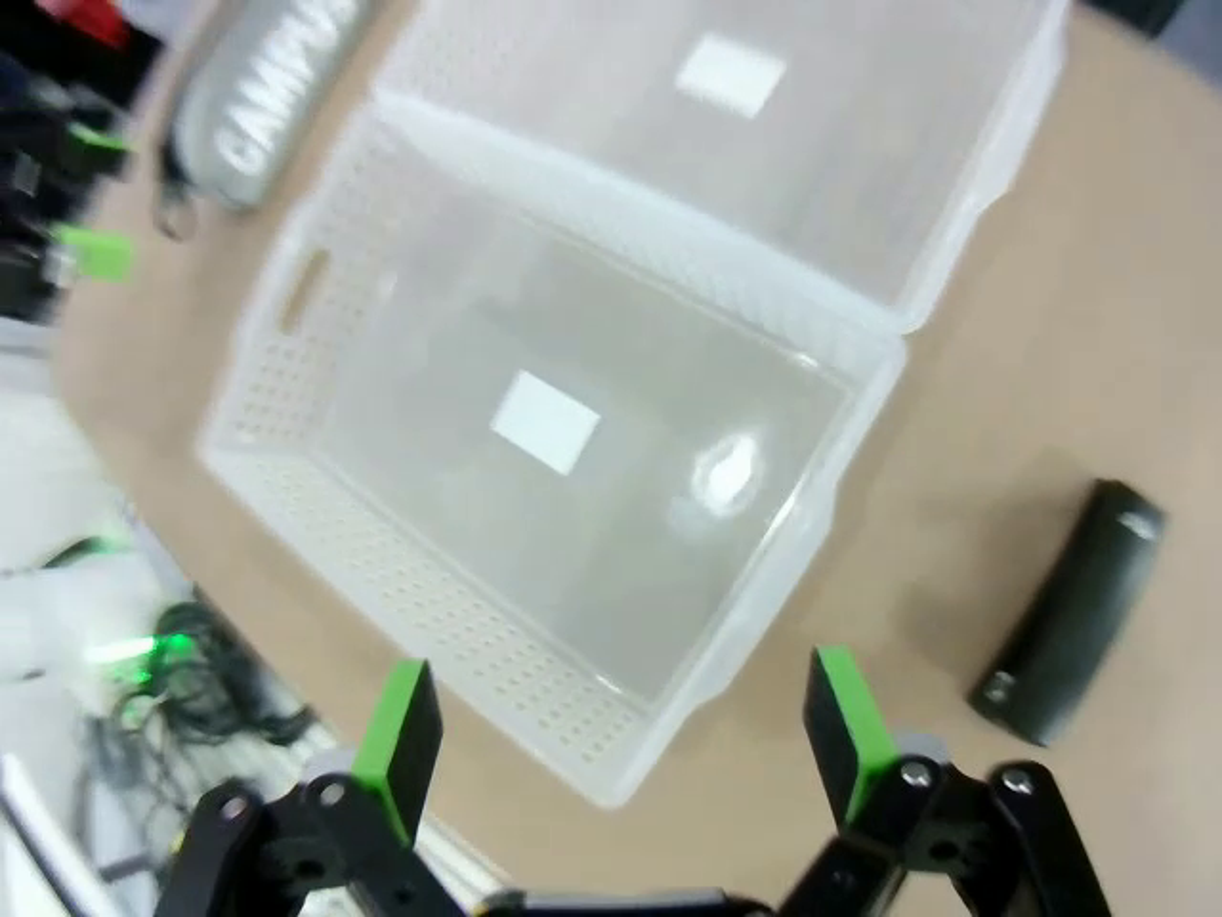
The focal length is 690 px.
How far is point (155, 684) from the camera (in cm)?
58.1
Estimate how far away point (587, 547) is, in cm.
33.8
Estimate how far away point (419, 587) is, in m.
0.329
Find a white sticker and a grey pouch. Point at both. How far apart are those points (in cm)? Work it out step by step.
White sticker: pixel (548, 425), depth ≈ 34.7 cm
Grey pouch: pixel (273, 56), depth ≈ 38.1 cm
Offset in the image plane ≈ 33.5 cm
Depth offset = 38.1 − 34.7 = 3.4 cm
Total distance = √(offset in the image plane² + depth offset²) = √(33.5² + 3.4²) = 33.7 cm
